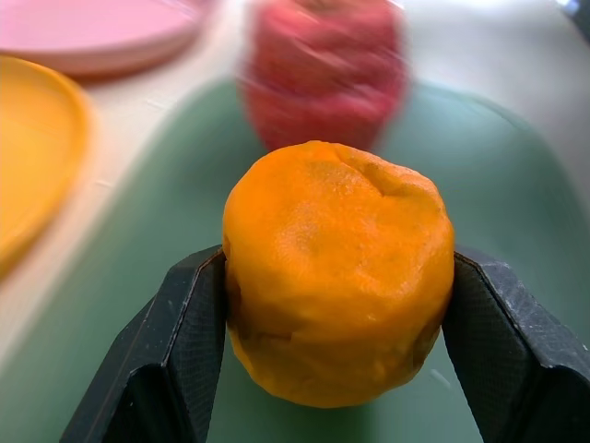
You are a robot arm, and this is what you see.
<question>Guess how far point [162, 424] is from the lens. Answer in a sentence.</question>
<answer>It's 0.062 m away.</answer>
<question>More than 0.06 m between the camera and point [268, 110]? Answer yes or no.</question>
<answer>yes</answer>
<question>Under 0.04 m from the camera, point [539, 422]? Answer yes or no.</question>
<answer>no</answer>
